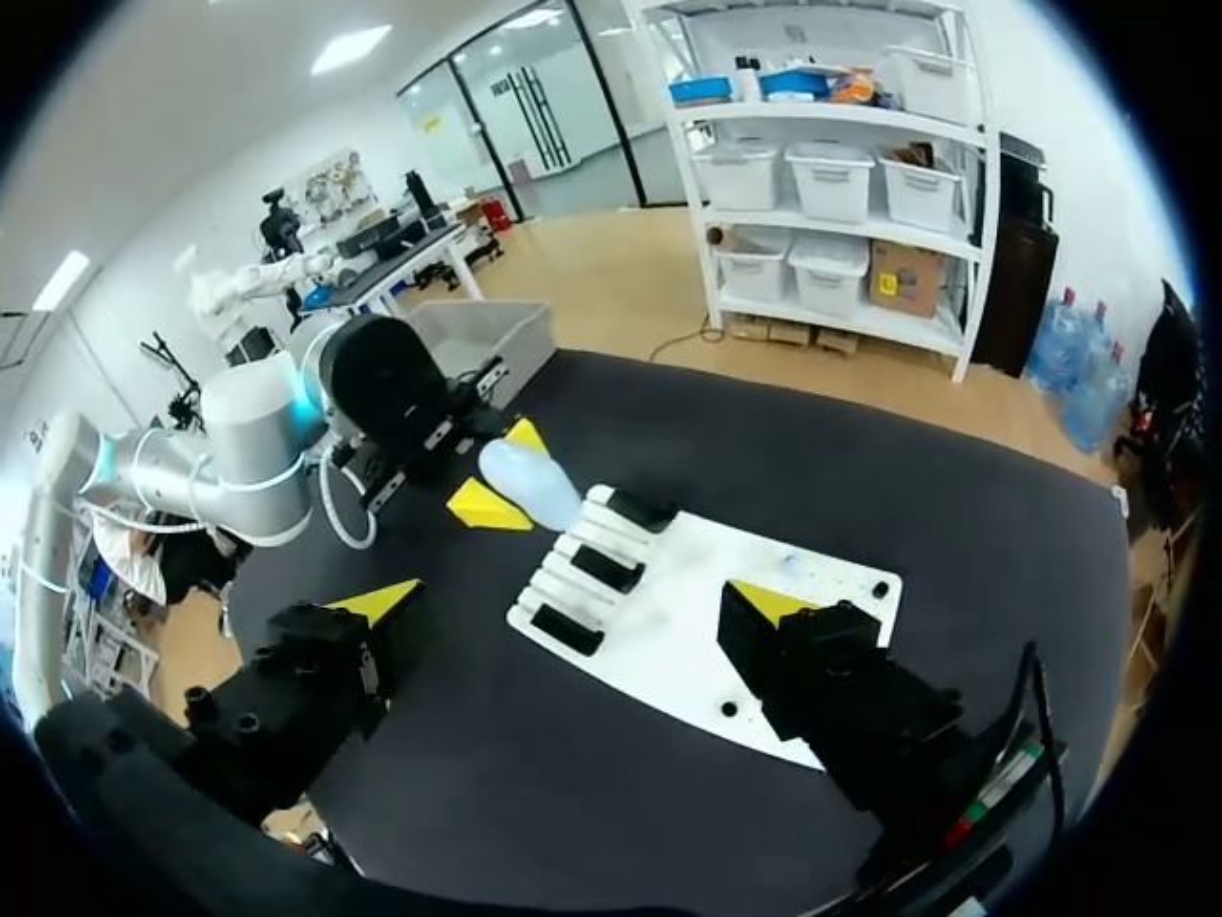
<question>For my lab report, what is the width of the case at (x=526, y=484)?</question>
<answer>about 28 mm</answer>
<question>How far is the board at (x=688, y=640) from me, looking through this camera?</question>
<answer>about 269 mm</answer>
<question>Tell me how far into the scene the case at (x=526, y=484) sits, measured from the camera.</question>
<answer>about 182 mm</answer>
<question>How far is the case at (x=526, y=484) away from the board at (x=688, y=640)?</question>
<answer>about 185 mm</answer>
